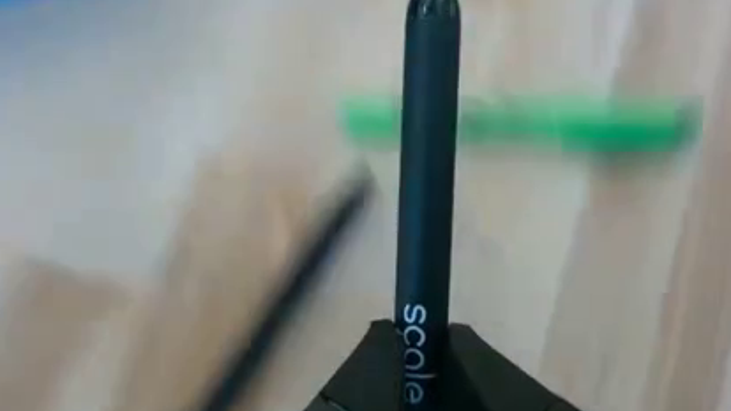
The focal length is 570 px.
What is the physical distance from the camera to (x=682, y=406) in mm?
215

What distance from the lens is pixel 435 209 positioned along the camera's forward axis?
94 mm

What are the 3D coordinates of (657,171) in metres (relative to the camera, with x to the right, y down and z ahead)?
(0.116, -0.013, 0.227)

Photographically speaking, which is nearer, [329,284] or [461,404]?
[461,404]

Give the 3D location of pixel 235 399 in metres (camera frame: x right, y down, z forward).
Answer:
(-0.042, 0.062, 0.180)

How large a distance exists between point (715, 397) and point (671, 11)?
15.7cm

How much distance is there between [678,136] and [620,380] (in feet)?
0.330

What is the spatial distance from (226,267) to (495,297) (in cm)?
9.5

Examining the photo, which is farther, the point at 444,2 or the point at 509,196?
the point at 509,196

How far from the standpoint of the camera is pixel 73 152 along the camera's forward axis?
0.593 feet

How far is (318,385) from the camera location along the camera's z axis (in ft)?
0.611

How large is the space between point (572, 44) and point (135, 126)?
164 millimetres

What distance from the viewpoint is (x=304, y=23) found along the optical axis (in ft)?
0.668

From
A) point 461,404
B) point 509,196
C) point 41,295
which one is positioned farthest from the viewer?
point 509,196

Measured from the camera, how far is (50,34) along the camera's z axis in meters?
0.184

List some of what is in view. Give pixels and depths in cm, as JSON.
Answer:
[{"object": "dark pencil", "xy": [428, 156], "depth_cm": 9.4}]

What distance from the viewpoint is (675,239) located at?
0.224 meters

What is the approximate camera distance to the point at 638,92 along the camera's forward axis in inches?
9.05
